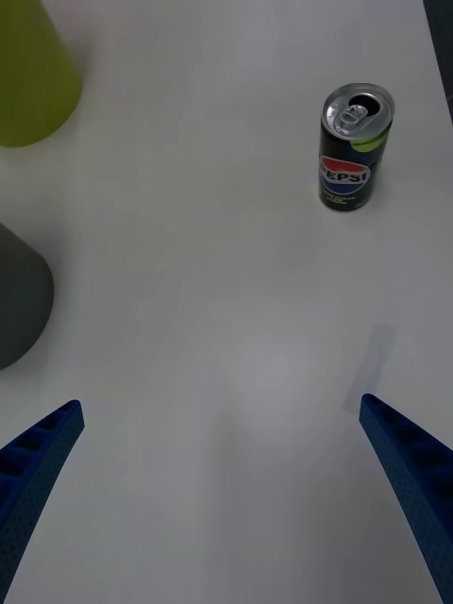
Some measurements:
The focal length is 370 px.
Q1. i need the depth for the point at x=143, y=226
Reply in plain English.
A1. The point at x=143, y=226 appears at a camera distance of 0.40m.

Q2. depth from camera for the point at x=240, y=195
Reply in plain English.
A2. The scene depth at the point at x=240, y=195 is 0.39m.

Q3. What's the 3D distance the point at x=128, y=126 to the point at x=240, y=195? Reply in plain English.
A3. Going straight from the point at x=128, y=126 to the point at x=240, y=195 covers 0.18m.

